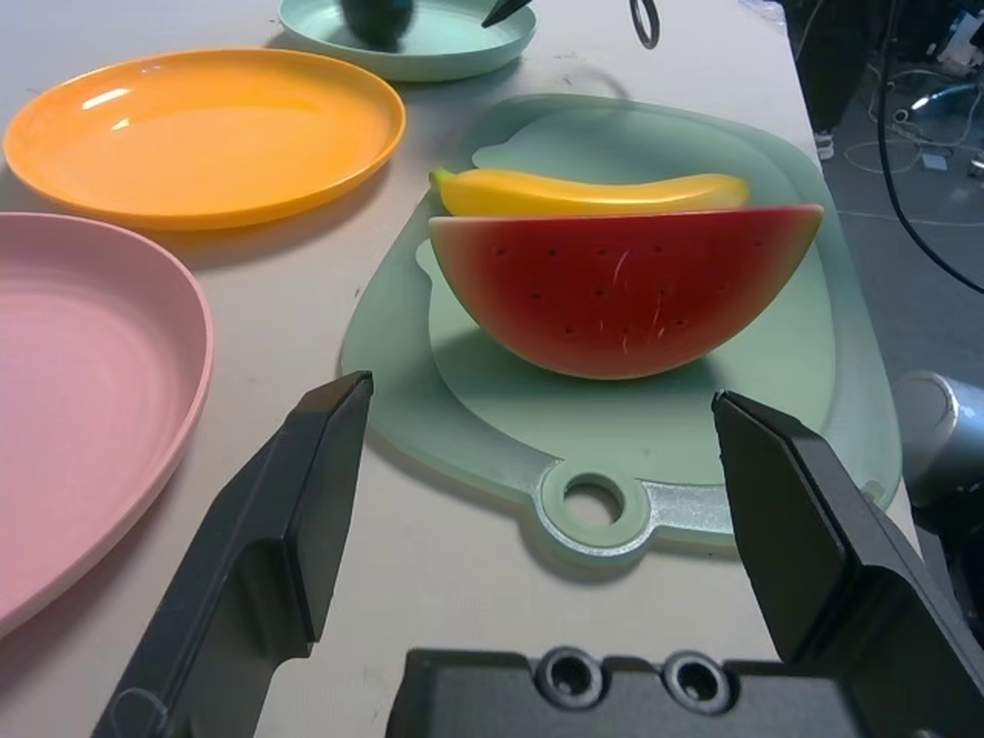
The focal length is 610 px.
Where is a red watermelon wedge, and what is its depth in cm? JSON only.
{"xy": [609, 295], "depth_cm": 19.3}
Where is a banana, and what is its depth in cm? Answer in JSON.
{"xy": [508, 192], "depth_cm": 27.2}
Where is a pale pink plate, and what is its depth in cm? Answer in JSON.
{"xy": [103, 314], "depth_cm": 22.5}
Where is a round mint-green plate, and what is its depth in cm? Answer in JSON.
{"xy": [422, 57], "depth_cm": 38.8}
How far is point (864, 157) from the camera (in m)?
2.259
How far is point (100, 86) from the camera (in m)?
0.338
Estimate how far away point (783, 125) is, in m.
0.398
